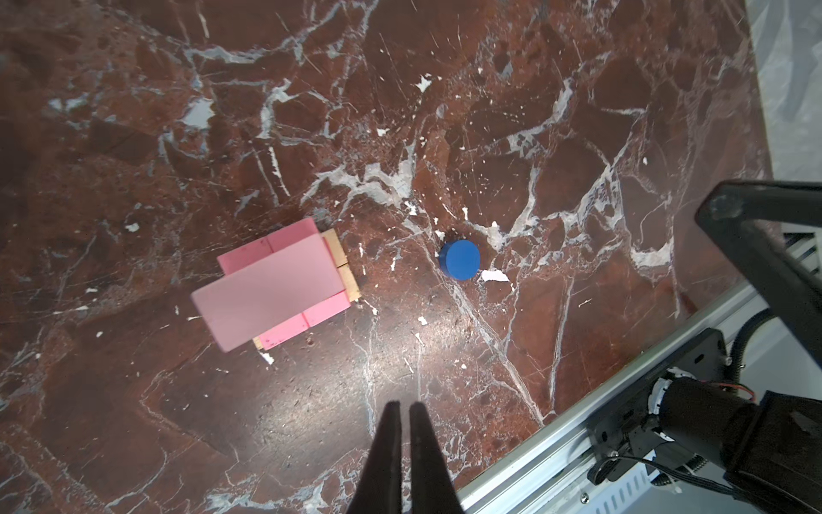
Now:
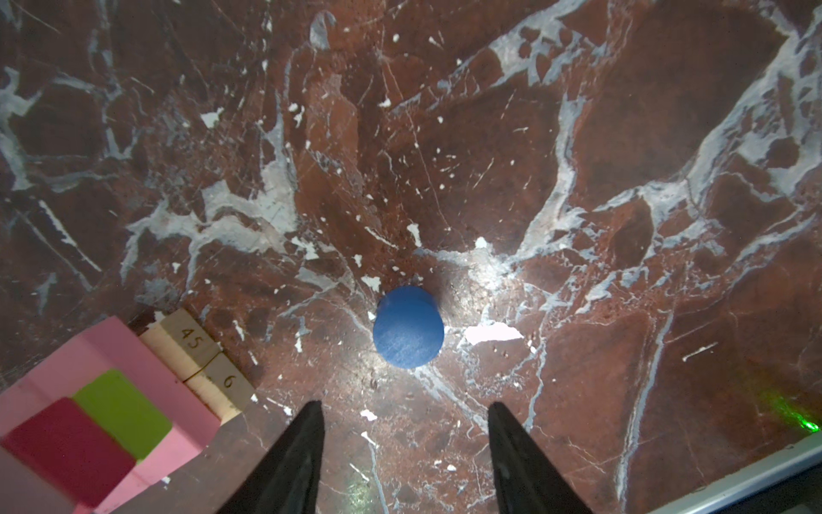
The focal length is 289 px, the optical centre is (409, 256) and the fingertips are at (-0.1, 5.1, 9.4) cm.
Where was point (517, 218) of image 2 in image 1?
[511, 215]
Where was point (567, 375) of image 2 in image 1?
[528, 308]
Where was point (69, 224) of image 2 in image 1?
[282, 164]
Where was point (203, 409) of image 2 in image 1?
[344, 288]
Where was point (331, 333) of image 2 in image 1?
[412, 261]
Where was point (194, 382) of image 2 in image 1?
[342, 269]
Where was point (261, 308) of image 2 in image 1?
[377, 238]
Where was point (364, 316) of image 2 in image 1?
[432, 254]
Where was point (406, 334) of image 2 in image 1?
[463, 259]
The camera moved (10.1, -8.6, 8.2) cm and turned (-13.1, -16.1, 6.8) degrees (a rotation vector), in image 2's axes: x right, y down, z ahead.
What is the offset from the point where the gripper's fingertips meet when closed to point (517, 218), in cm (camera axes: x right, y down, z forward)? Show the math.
Same point in image 1: (511, 215)
Lens distortion: small
With the camera's turn undone = (511, 215) rotated by (13.1, 16.1, -6.8) degrees = (616, 110)
Disparity in y = 110 - 218 = -108 px
Pixels from centre = 110 - 256 = -146 px
Depth = (focal length × move down - pixels from centre × move ahead) / disparity = (289 × (-8.6) - (-146) × 8.2) / (-108) = (-2485.4 - (-1197.2)) / (-108) = -1288.2 / (-108) = 11.9 cm
Right of the camera = (x - centre x) × depth / focal length = (517 - 409) × 11.9 / 289 = 4.4 cm
Down from the camera = (y - centre y) × depth / focal length = (218 - 256) × 11.9 / 289 = -1.6 cm
Offset = (right, down, depth) - fingertips = (4.4, -1.6, 11.9) - (-0.1, 5.1, 9.4) = (4.5, -6.7, 2.5) cm
Would closing now pinch that exact spot? no
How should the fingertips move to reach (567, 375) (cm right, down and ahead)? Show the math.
Same point in image 1: (528, 308)
Lens distortion: small
With the camera's turn undone = (528, 308) rotated by (13.1, 16.1, -6.8) degrees = (639, 222)
Disparity in y = 222 - 375 = -153 px
Pixels from centre = 222 - 256 = -34 px
Depth = (focal length × move down - pixels from centre × move ahead) / disparity = (289 × (-8.6) - (-34) × 8.2) / (-153) = (-2485.4 - (-278.8)) / (-153) = -2206.6 / (-153) = 14.4 cm
Right of the camera ≈ 7.9 cm
Down from the camera ≈ 5.6 cm
Offset = (right, down, depth) - fingertips = (7.9, 5.6, 14.4) - (-0.1, 5.1, 9.4) = (8.0, 0.5, 5.0) cm
Would closing now pinch that exact spot? no
